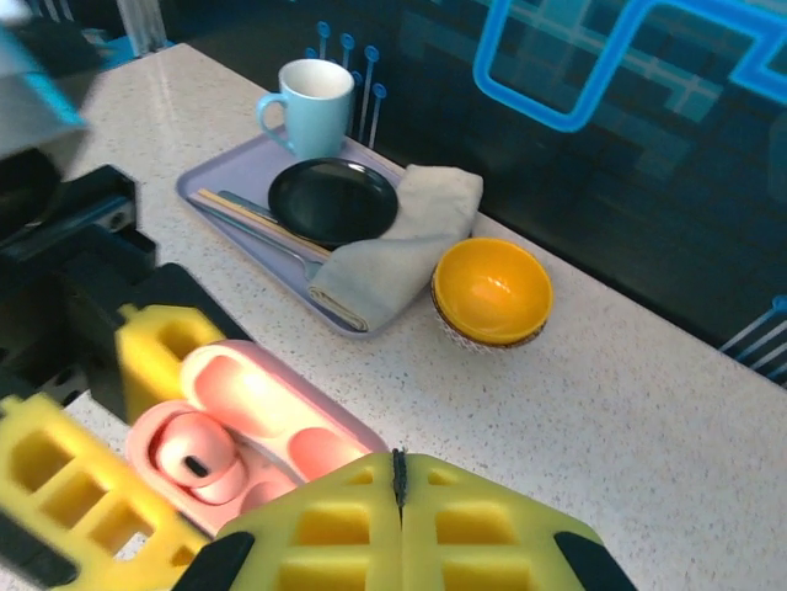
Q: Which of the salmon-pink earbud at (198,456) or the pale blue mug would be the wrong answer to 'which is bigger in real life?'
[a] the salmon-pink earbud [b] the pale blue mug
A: [a] the salmon-pink earbud
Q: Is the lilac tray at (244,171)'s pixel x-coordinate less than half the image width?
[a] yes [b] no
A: [a] yes
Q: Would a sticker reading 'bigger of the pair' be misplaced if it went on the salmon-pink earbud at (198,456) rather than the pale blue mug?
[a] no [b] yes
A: [b] yes
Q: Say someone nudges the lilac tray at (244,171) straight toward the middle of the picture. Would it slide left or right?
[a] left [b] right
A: [b] right
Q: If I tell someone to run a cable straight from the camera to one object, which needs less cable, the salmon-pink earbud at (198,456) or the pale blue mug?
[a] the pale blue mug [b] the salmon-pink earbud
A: [b] the salmon-pink earbud
